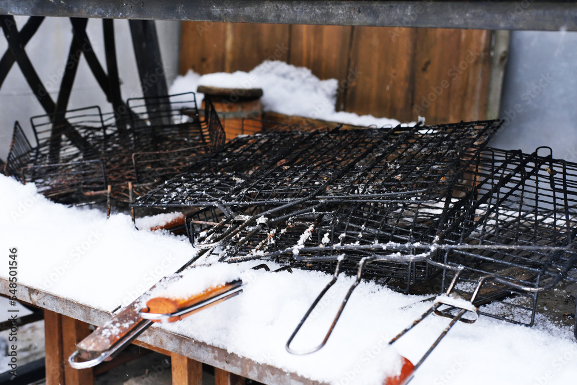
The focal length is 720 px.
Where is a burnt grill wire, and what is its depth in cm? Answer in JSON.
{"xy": [329, 167], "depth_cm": 82.6}
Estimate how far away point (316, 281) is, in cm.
69.7
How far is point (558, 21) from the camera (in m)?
0.532
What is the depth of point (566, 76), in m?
1.192
